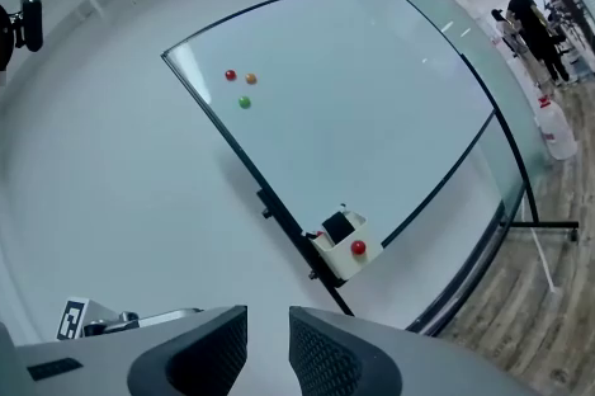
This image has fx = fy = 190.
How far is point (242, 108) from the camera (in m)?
0.48
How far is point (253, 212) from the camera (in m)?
0.84
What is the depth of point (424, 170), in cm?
50.4
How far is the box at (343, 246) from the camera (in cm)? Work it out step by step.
Actual size ~ 11.7 cm
Endpoints: (326, 261), (369, 227)
Size in the image = sqrt((369 - 326)**2 + (261 - 227)**2) = 55 px
Distance = focal length * actual size / size in the image = 190 * 11.7 / 55 = 40.4 cm
